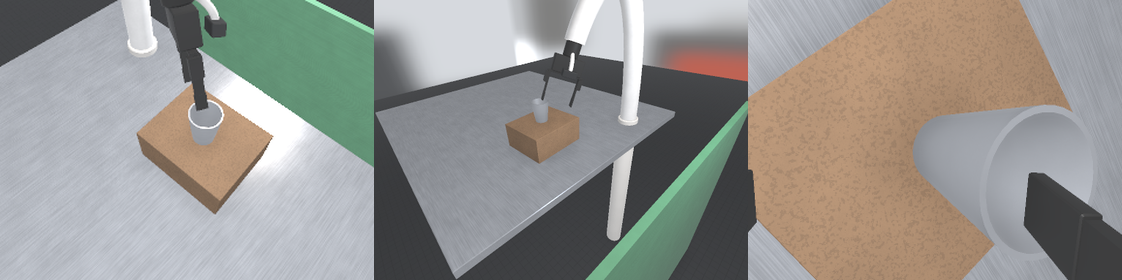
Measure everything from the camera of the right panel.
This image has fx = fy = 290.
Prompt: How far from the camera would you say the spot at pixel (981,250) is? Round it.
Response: About 23 centimeters

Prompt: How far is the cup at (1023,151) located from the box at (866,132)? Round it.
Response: About 9 centimeters

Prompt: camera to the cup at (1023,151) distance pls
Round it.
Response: About 17 centimeters

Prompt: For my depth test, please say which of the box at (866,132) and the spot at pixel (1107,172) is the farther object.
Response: The spot at pixel (1107,172)

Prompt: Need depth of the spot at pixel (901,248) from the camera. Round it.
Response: About 19 centimeters

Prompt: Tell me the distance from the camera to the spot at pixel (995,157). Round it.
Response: About 19 centimeters

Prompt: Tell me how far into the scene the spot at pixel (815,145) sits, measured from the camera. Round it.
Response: About 16 centimeters

